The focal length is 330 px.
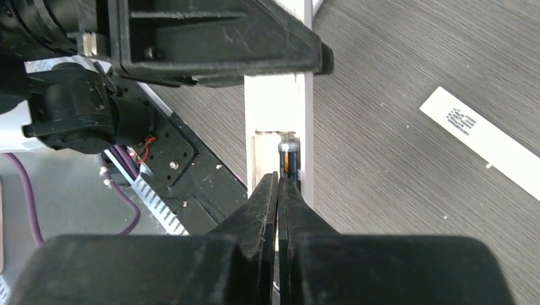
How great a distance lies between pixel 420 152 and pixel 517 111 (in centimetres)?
9.0

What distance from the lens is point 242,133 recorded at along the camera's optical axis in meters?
0.40

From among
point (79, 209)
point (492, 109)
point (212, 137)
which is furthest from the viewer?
point (79, 209)

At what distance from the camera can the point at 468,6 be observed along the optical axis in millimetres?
297

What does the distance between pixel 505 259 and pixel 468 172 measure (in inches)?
3.31

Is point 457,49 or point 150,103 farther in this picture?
point 150,103

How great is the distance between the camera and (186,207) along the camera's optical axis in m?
0.43

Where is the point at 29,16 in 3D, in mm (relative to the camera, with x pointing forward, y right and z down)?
(172, -125, -71)

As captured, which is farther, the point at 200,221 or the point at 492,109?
the point at 200,221

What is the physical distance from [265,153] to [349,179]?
0.702 feet

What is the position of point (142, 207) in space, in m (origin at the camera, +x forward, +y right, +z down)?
(0.468, -0.181, 0.077)

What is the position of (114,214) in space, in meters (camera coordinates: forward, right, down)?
(0.490, -0.230, 0.092)

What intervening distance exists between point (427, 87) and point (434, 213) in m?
0.12

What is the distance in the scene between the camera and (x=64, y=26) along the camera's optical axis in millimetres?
171

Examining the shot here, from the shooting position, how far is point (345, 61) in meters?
0.35

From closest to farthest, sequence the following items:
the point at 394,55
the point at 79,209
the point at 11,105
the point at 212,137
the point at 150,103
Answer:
the point at 11,105, the point at 394,55, the point at 212,137, the point at 150,103, the point at 79,209

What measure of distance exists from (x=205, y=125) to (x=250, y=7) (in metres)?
0.30

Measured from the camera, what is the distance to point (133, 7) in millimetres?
137

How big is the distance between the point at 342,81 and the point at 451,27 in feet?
0.38

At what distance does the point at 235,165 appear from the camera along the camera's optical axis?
1.330ft

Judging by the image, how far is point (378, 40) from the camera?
33.2 centimetres

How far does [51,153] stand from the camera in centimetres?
55.3

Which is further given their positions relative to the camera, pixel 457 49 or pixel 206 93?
pixel 206 93
